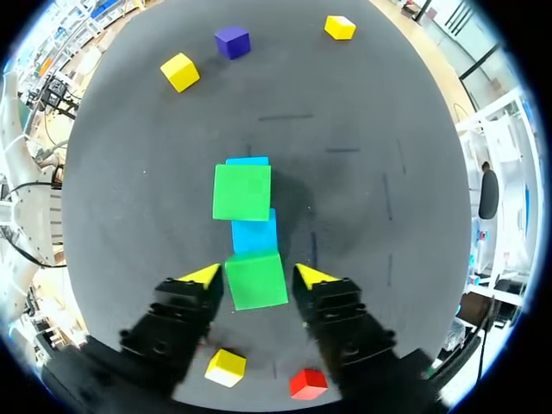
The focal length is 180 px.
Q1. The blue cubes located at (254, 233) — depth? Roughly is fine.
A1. Close to 12 centimeters.

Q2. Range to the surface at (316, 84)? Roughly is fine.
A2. 16 centimeters, roughly.

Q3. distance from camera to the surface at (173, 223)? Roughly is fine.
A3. Its depth is about 15 centimeters.

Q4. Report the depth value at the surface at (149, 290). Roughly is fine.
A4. The surface at (149, 290) sits about 15 centimeters away.

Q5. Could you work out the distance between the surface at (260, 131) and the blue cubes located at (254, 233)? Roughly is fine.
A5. My estimate is 9 centimeters.

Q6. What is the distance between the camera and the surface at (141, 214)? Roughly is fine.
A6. About 15 centimeters.

